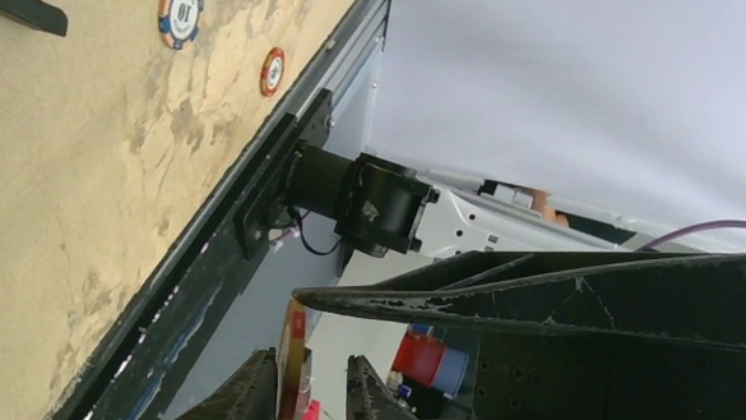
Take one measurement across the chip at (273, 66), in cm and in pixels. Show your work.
Actual size ≈ 3.8 cm
Edge pixels: (269, 95), (276, 47)
Size in pixels = √((276 - 269)² + (95 - 47)²) = 49 px
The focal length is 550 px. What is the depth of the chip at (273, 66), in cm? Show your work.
Distance = focal length × actual size / size in pixels = 550 × 3.8 / 49 = 42.7 cm
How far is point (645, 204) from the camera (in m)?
0.79
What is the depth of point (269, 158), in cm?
50.8
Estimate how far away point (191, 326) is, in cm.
47.7
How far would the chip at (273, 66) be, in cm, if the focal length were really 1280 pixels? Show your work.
Distance = focal length × actual size / size in pixels = 1280 × 3.8 / 49 = 99.3 cm
